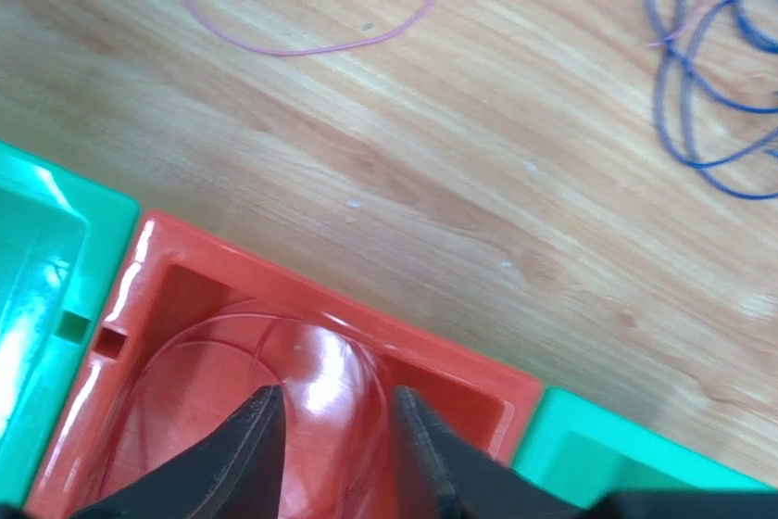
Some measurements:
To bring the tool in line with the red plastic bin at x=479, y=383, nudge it right.
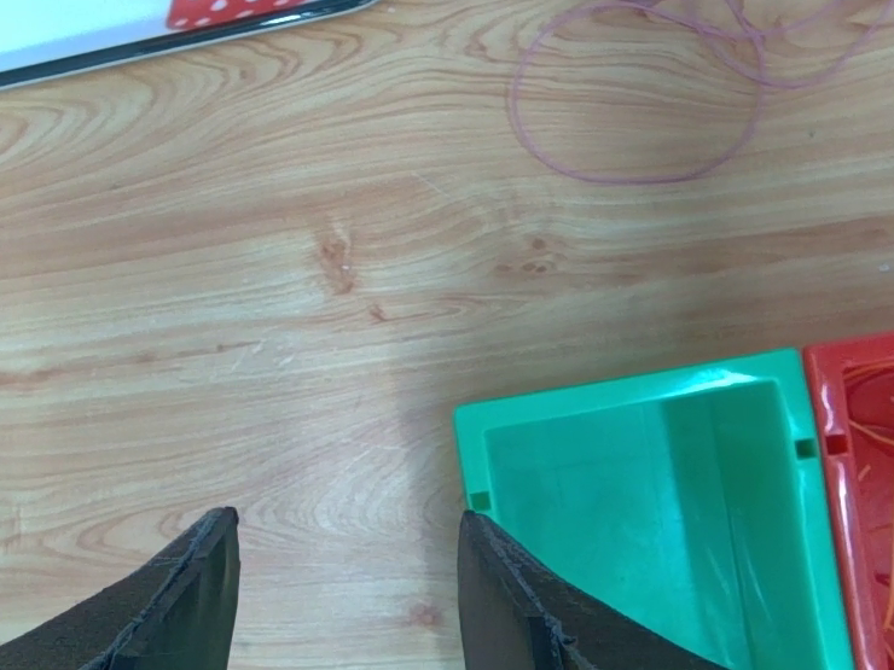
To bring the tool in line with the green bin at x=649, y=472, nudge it right.
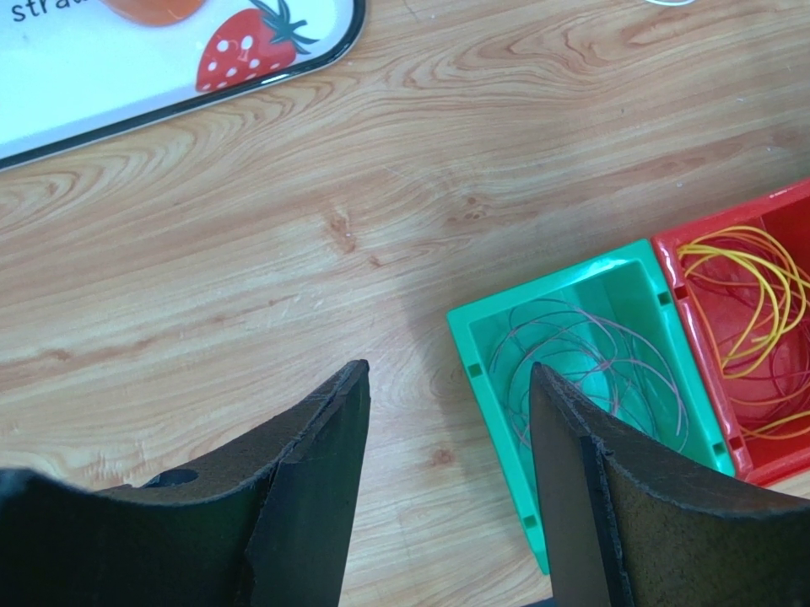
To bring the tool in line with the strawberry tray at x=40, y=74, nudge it left.
